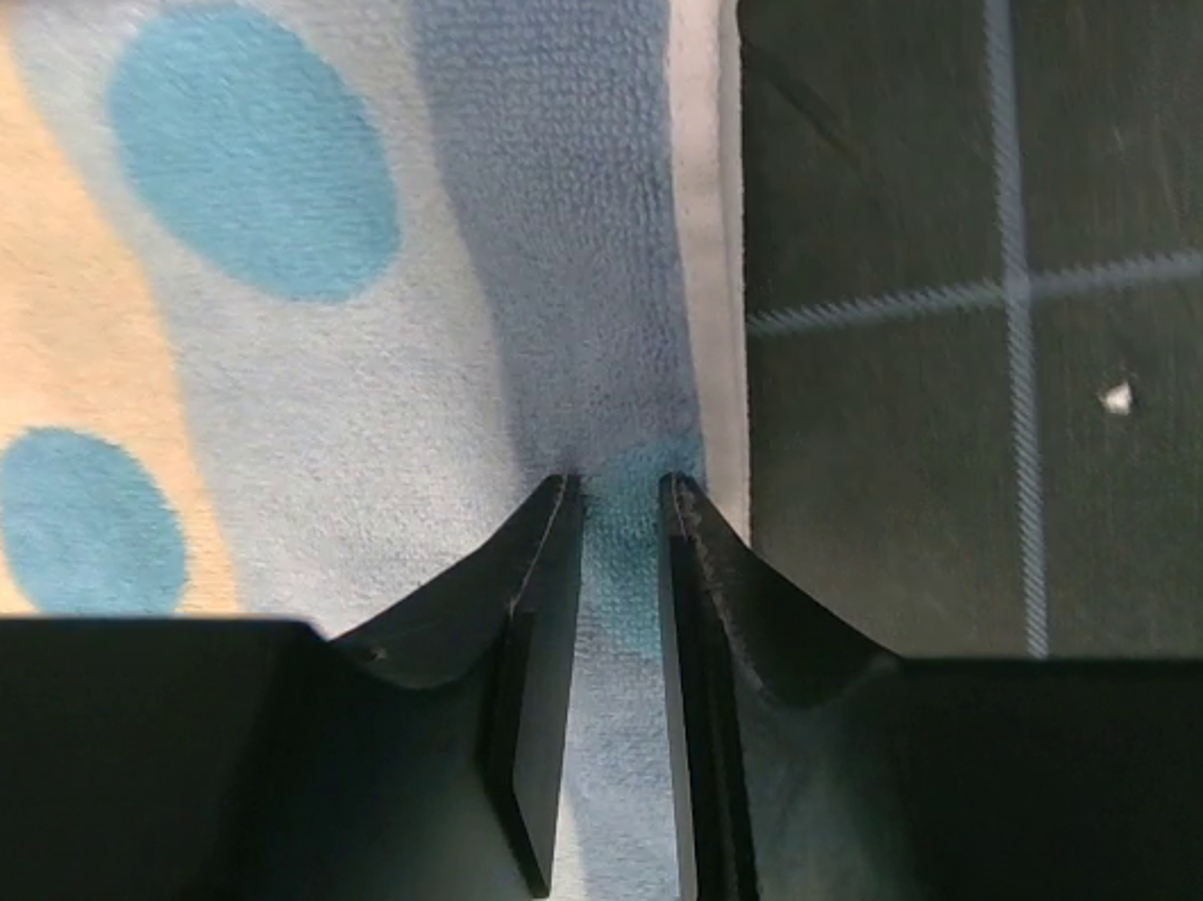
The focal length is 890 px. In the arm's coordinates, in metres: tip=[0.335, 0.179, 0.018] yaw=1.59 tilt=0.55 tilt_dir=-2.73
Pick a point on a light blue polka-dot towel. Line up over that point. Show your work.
Light blue polka-dot towel: at (380, 259)
Spot straight below the gripper: (615, 501)
Offset right in the image ≈ -0.037 m
Offset up in the image ≈ 0.040 m
Image right, in the arm's axes = (cos(yaw), sin(yaw)) = (cos(1.59), sin(1.59)) = (-0.019, 1.000)
Image up, in the arm's axes = (-sin(yaw), cos(yaw)) = (-1.000, -0.019)
Move = offset right × image right + offset up × image up = -0.037 × (-0.019, 1.000) + 0.040 × (-1.000, -0.019) = (-0.039, -0.038) m
New position = tip + move = (0.335, 0.179) + (-0.039, -0.038) = (0.296, 0.141) m
Distance to move = √((-0.039)² + (-0.038)²) = 0.054 m
Already lined up (within 0.02 m)? 0.054 ≥ 0.02, so no
